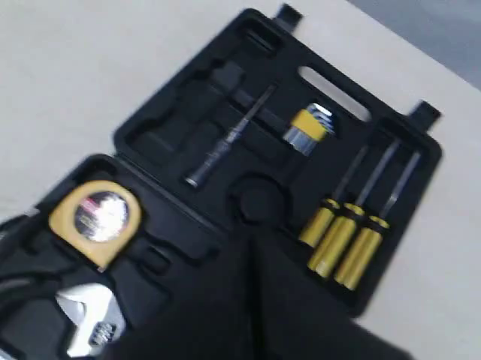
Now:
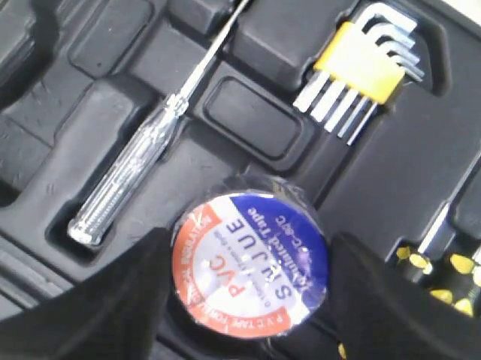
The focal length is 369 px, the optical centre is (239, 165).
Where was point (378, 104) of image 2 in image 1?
[317, 142]
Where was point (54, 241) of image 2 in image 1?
[182, 183]
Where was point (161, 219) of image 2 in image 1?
[228, 178]
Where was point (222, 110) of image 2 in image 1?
[250, 140]
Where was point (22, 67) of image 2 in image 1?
[166, 112]
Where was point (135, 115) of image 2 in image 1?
[218, 135]
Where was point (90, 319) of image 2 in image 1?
on the gripper
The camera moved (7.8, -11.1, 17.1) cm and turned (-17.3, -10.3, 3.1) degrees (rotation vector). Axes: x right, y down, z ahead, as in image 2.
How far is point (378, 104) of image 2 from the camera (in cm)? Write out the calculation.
Same point in image 1: (317, 142)
Lens distortion: small
With the camera's turn undone = (317, 142) rotated by (17.3, 10.3, -3.1) degrees = (394, 12)
Shift in y = 12 - 104 = -92 px
Pixels from centre = 12 - 165 = -153 px
Depth = (focal length * move down - pixels from centre * move ahead) / shift = (369 * (-11.1) - (-153) * 17.1) / (-92) = (-4095.9 - (-2616.3)) / (-92) = -1479.6 / (-92) = 16.1 cm
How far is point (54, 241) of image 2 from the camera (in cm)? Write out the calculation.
Same point in image 1: (182, 183)
Lens distortion: small
With the camera's turn undone = (182, 183) rotated by (17.3, 10.3, -3.1) degrees = (247, 71)
Shift in x = 247 - 54 = 193 px
Pixels from centre = 247 - 239 = 8 px
Depth = (focal length * move right - pixels from centre * move ahead) / shift = (369 * 7.8 - 8 * 17.1) / 193 = (2878.2 - 136.8) / 193 = 2741.4 / 193 = 14.2 cm
